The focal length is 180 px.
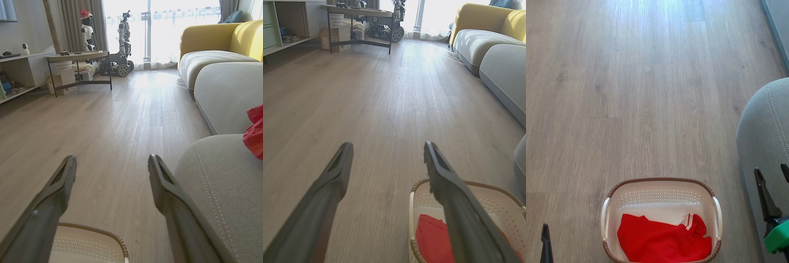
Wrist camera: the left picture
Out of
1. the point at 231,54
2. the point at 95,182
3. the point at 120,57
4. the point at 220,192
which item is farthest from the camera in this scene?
the point at 120,57

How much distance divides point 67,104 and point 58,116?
0.345 meters

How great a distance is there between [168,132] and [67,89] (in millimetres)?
1705

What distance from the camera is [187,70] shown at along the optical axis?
1926 mm

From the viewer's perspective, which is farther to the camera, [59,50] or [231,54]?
[59,50]

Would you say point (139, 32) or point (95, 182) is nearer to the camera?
point (95, 182)

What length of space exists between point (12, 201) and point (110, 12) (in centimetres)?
385.4

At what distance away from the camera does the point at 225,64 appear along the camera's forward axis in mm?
1364

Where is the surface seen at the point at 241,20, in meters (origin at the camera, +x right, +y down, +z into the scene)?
(1.676, -1.702, 2.919)

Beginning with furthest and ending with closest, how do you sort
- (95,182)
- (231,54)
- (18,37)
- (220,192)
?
(18,37)
(231,54)
(95,182)
(220,192)

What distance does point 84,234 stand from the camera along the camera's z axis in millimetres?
450

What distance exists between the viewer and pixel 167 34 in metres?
3.576

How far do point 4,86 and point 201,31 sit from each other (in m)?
2.573

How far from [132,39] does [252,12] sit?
1.980 m

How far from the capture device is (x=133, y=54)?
3.804 metres

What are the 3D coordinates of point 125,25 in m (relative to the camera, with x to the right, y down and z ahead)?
(-0.105, -1.794, 3.072)

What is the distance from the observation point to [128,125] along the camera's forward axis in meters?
1.409

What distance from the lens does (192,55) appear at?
2.156 meters

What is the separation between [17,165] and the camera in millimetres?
985

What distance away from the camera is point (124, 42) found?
3167 mm

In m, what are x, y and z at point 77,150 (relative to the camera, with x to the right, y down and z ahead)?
(-0.339, 0.121, 1.103)

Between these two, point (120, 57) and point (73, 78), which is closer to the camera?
point (73, 78)

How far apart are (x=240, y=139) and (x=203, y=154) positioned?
10.1cm
